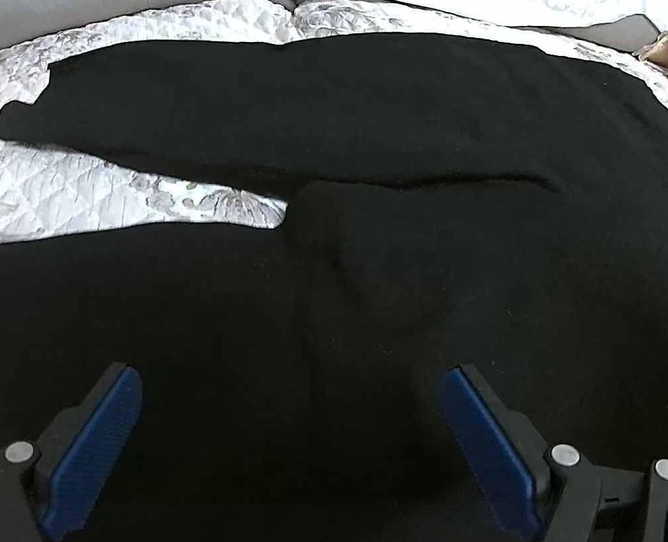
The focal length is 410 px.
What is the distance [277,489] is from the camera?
0.420ft

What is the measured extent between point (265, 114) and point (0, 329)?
7.51 inches

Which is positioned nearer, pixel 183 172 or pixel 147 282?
pixel 147 282

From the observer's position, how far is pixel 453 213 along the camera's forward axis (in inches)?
7.81

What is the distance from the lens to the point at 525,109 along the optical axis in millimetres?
260

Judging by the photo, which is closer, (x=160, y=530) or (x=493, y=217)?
(x=160, y=530)

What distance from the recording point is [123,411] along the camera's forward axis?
0.319 feet

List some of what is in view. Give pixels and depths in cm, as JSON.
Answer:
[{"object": "quilted seat", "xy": [31, 208], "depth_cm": 19.2}]

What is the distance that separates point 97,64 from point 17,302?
0.736ft

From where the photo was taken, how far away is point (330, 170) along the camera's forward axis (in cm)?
21.1

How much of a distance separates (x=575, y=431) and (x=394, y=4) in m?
0.445

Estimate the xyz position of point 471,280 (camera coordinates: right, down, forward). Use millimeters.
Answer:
(61, 5, 175)

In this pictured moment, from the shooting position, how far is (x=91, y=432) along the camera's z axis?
0.077 m

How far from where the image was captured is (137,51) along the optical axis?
0.877 ft

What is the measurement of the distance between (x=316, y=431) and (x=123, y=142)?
195mm

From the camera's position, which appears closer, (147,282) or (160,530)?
(160,530)

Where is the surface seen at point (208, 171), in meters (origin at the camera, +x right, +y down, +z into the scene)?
(-0.069, -0.055, 0.214)

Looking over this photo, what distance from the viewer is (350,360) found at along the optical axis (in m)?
0.156
